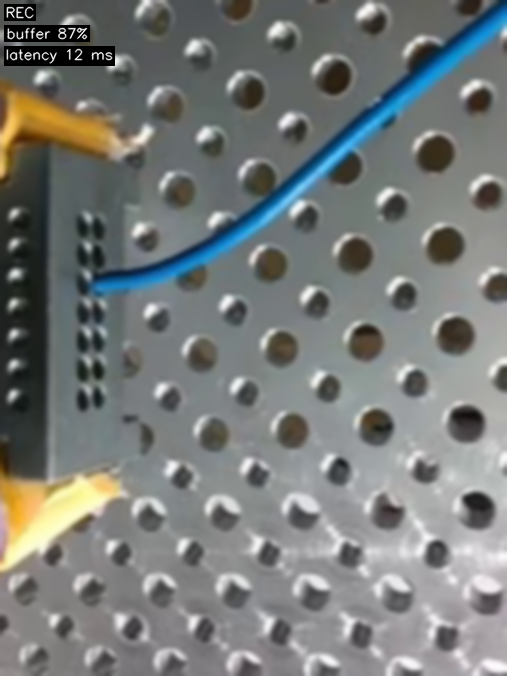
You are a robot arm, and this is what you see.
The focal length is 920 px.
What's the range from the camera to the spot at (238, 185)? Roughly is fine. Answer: 21 cm
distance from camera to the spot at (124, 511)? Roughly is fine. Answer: 24 cm
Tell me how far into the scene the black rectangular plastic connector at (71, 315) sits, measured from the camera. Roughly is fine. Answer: 11 cm
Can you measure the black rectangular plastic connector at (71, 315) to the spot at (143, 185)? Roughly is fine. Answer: 11 cm
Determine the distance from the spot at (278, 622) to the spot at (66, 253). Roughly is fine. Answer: 15 cm
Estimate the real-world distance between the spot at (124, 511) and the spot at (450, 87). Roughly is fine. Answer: 13 cm
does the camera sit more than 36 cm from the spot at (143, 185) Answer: Nope
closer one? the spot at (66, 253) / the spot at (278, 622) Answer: The spot at (66, 253)
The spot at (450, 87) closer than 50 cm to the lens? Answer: Yep
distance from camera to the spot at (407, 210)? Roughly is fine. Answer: 20 cm
